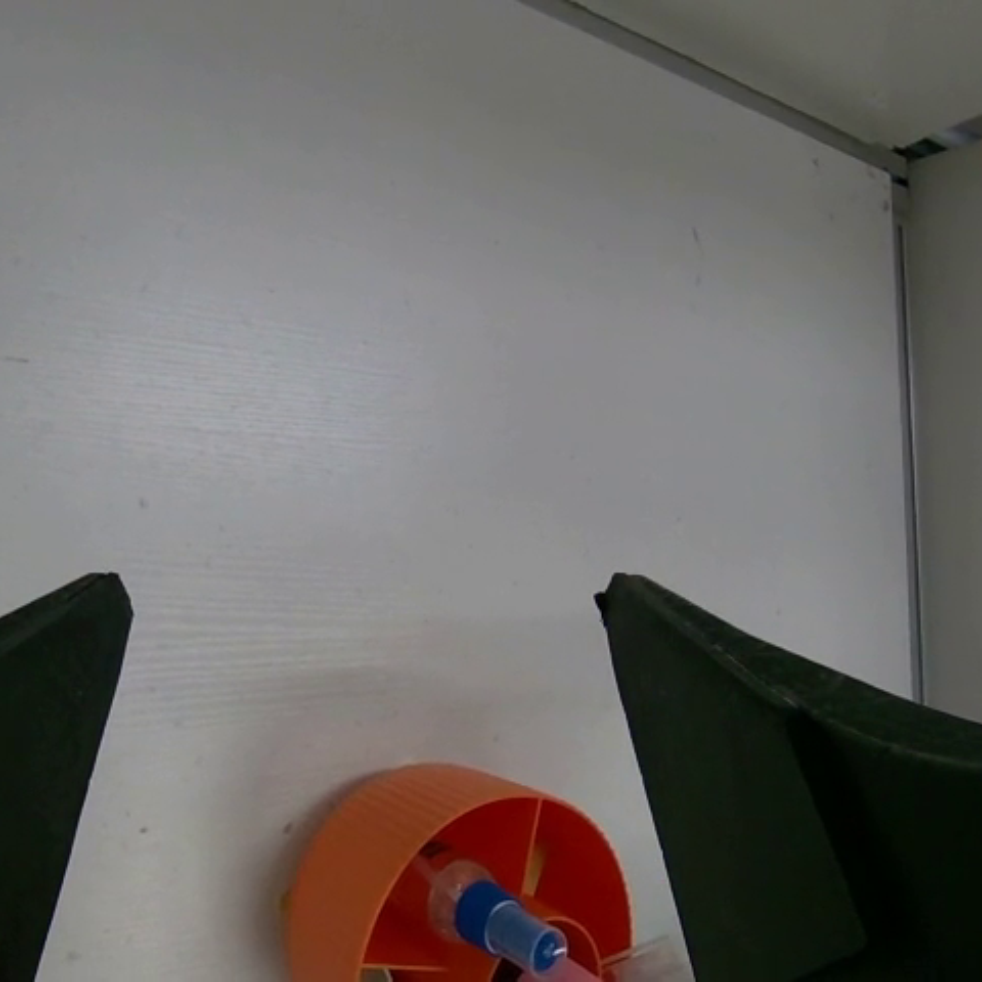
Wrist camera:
### Which way should the end effector shift to line up with the bottle at (447,888), left or right?
right

### Range to the bottle at (447,888)? Measure in millimetres. Roughly is fine.
305

